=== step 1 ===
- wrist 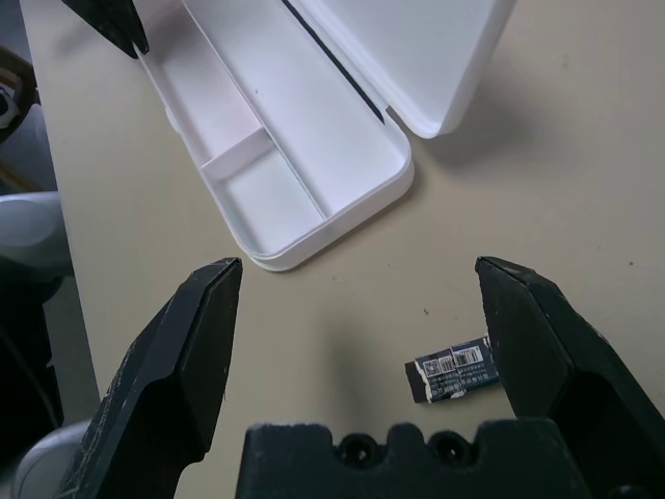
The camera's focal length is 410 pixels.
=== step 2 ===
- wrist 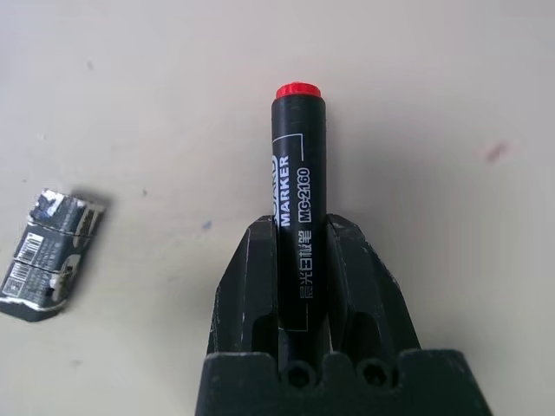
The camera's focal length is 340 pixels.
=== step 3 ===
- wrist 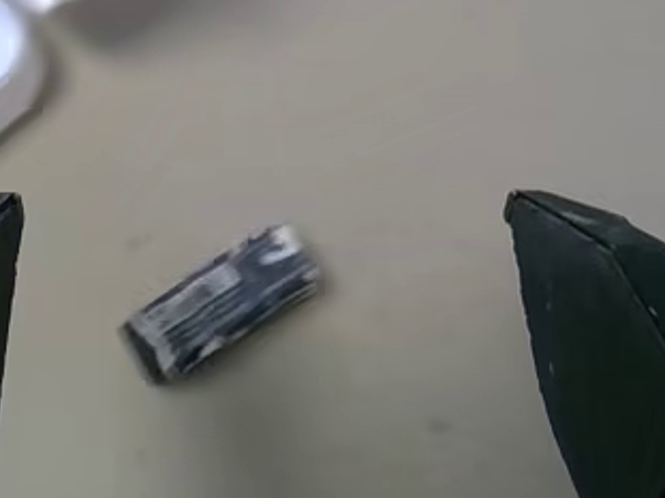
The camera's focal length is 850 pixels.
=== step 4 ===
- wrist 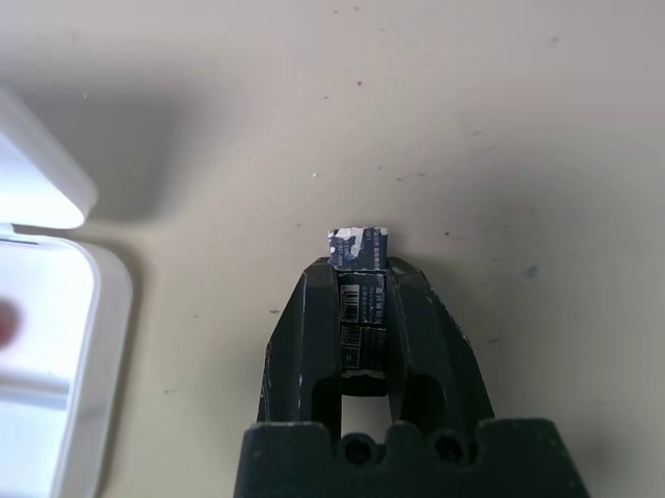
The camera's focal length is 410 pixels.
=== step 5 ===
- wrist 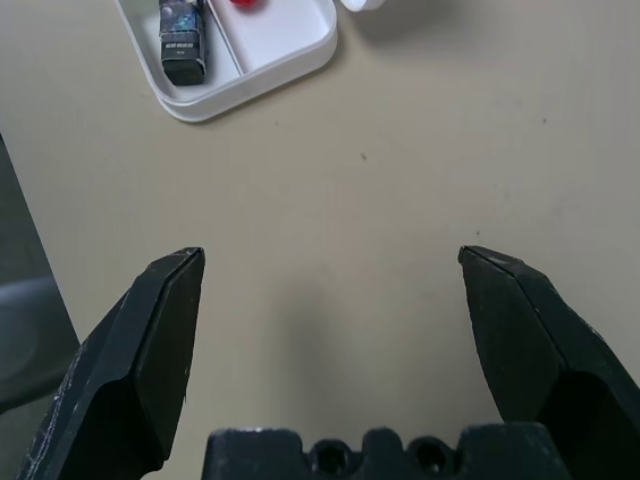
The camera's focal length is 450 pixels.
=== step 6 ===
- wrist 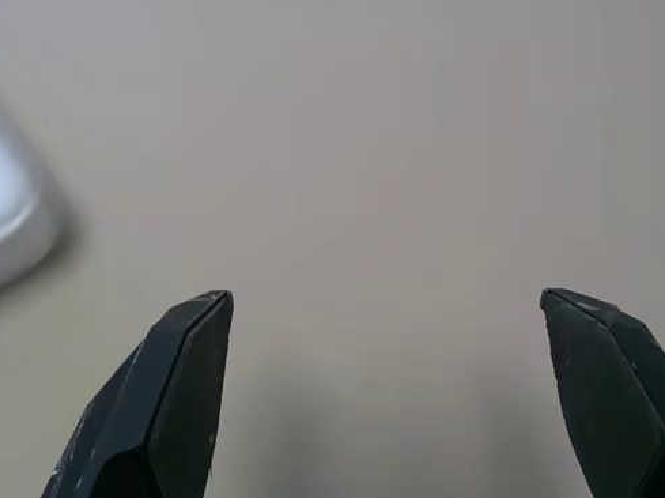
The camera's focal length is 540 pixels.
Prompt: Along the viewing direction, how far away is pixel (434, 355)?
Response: 0.190 m.

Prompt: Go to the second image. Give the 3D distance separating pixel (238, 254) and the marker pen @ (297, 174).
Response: Approximately 0.033 m.

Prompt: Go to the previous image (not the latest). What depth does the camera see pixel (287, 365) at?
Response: It's 0.177 m away.

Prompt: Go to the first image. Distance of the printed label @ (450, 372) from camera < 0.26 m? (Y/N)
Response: Y.

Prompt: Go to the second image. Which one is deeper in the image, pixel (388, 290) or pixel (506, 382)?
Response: I think pixel (506, 382).

